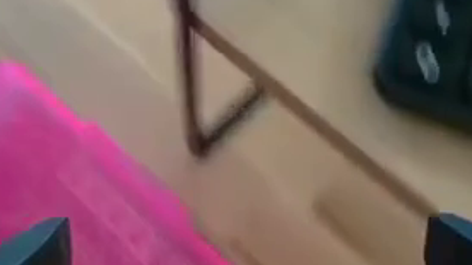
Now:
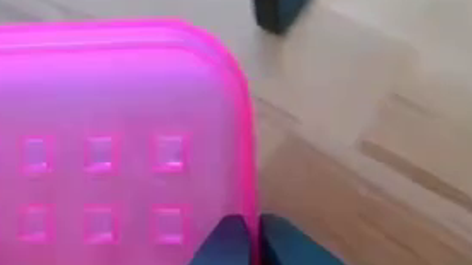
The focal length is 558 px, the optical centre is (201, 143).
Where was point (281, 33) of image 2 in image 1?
[200, 160]
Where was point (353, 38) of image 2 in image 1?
[241, 170]
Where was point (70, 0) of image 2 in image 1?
[77, 103]
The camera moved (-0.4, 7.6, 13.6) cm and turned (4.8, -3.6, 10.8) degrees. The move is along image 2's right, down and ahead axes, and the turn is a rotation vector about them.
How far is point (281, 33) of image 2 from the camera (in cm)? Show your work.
Match in image 1: (200, 160)
Lens distortion: small
Without the rotation = (200, 160) rotated by (-4.8, 3.6, -10.8) degrees = (243, 203)
Parallax in y = 203 - 33 = 170 px
Pixels from centre = 203 - 143 = 60 px
Depth = (focal length * move down - pixels from centre * move ahead) / parallax = (558 * 7.6 - 60 * 13.6) / 170 = (4240.8 - 816) / 170 = 3424.8 / 170 = 20.1 cm
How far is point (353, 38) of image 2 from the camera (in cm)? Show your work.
Match in image 1: (241, 170)
Lens distortion: small
Without the rotation = (241, 170) rotated by (-4.8, 3.6, -10.8) degrees = (286, 206)
Parallax in y = 206 - 38 = 168 px
Pixels from centre = 206 - 143 = 63 px
Depth = (focal length * move down - pixels from centre * move ahead) / parallax = (558 * 7.6 - 63 * 13.6) / 168 = (4240.8 - 856.8) / 168 = 3384 / 168 = 20.1 cm
